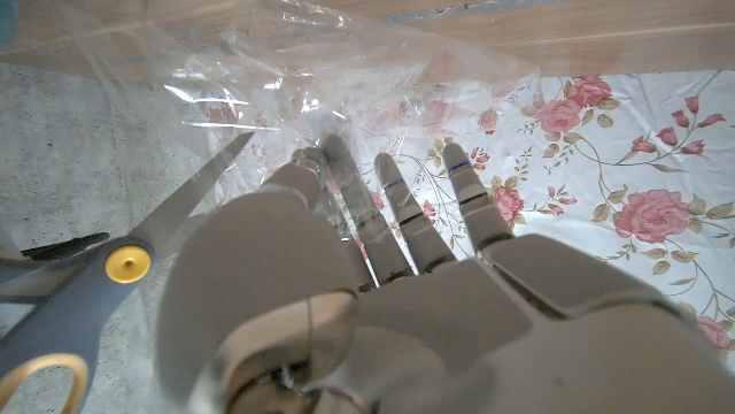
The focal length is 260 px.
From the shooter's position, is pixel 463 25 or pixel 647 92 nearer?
pixel 463 25

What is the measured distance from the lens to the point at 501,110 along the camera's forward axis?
480mm

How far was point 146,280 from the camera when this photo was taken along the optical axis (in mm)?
839

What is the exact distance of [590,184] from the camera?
437 millimetres

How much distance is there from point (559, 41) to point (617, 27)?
0.047m

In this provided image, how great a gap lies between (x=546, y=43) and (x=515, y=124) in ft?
0.643

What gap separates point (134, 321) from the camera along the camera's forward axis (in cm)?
82.3

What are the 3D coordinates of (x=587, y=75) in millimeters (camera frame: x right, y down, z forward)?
(363, -205, 411)

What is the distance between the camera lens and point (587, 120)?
1.393ft

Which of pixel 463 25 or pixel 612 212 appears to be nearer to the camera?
pixel 463 25

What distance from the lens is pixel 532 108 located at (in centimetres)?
45.8

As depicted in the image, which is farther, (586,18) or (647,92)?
(647,92)

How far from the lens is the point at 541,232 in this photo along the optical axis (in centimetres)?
48.1

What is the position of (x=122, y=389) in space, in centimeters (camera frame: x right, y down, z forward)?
(-76.7, 51.5, 81.9)

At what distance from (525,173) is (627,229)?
17.3cm

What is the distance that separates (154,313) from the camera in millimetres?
871

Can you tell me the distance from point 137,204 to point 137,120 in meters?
0.228

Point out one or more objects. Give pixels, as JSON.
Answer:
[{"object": "cling film", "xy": [287, 79]}, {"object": "grey scissors", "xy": [161, 235]}]
